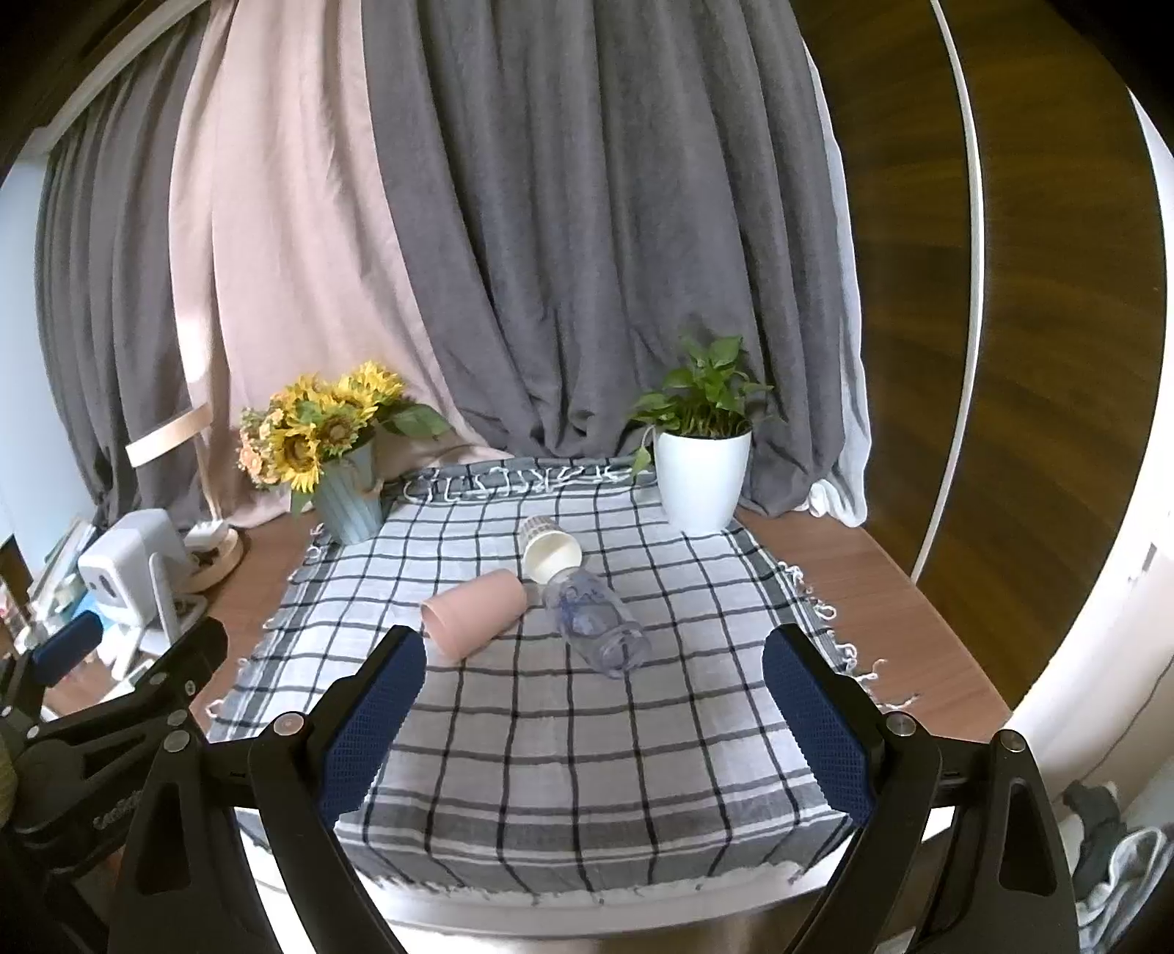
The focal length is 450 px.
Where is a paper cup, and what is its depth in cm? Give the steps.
Location: (548, 548)
Endpoints: (522, 558), (568, 534)
Size in the image = √((568 - 522)² + (558 - 534)²) = 52 px
Actual size ≈ 6.3 cm
Depth = focal length × actual size / size in the image = 450 × 6.3 / 52 = 54.5 cm
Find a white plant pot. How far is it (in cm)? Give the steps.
Location: (698, 472)
Endpoints: (658, 483), (742, 483)
Size in the image = 742 - 658 = 84 px
Actual size ≈ 11.8 cm
Depth = focal length × actual size / size in the image = 450 × 11.8 / 84 = 63.2 cm
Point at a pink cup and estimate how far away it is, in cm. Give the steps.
Location: (462, 617)
Endpoints: (460, 584), (490, 640)
Size in the image = √((490 - 460)² + (640 - 584)²) = 64 px
Actual size ≈ 6.7 cm
Depth = focal length × actual size / size in the image = 450 × 6.7 / 64 = 47.1 cm
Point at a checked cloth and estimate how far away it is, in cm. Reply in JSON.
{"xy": [532, 773], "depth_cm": 33.2}
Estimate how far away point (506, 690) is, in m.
0.415
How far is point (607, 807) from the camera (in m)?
0.300
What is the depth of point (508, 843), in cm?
27.2
